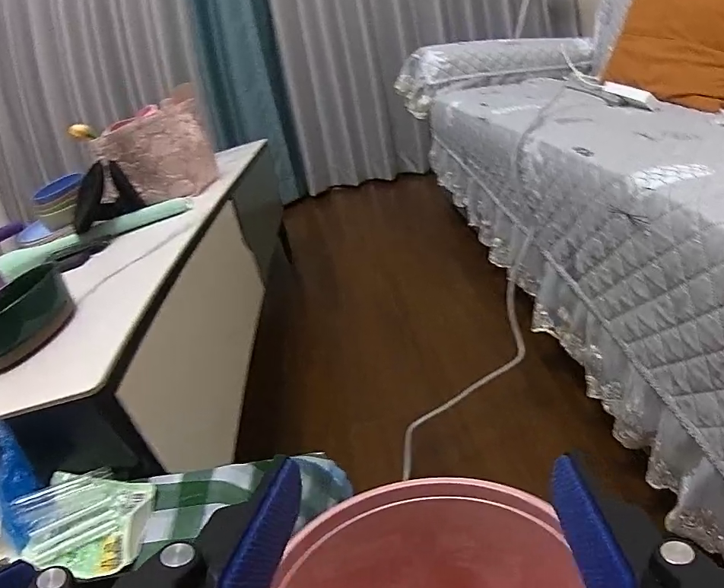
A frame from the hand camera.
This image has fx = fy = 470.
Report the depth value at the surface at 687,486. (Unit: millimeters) 399 mm, roughly.
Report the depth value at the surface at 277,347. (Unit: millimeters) 1098 mm, roughly.
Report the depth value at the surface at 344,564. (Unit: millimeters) 327 mm, roughly.
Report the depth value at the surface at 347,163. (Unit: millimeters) 2116 mm, roughly.
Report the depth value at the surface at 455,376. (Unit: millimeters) 864 mm, roughly.
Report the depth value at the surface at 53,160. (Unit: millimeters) 1884 mm, roughly.
